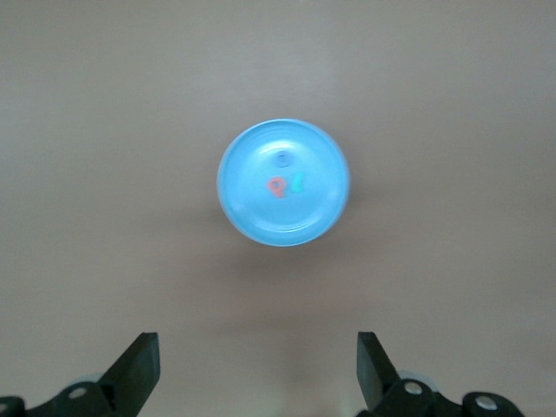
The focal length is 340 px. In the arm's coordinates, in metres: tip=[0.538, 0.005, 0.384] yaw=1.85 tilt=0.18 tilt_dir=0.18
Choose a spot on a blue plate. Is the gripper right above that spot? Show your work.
Blue plate: pixel (282, 171)
Spot straight below the gripper: (278, 188)
Gap right in the picture ~ 0.007 m
Gap up in the picture ~ 0.026 m
Picture right, in the arm's axes = (cos(yaw), sin(yaw)) = (cos(1.85), sin(1.85)) = (-0.276, 0.961)
Picture up, in the arm's axes = (-sin(yaw), cos(yaw)) = (-0.961, -0.276)
Move = gap right * picture right + gap up * picture up = 0.007 * (-0.276, 0.961) + 0.026 * (-0.961, -0.276) = (-0.027, 0.000) m
New position = tip + move = (0.538, 0.005) + (-0.027, 0.000) = (0.511, 0.005) m
Distance to move = sqrt((-0.027)**2 + 0.000**2) = 0.027 m
Lined up (within 0.02 m)? 0.027 >= 0.02, so no
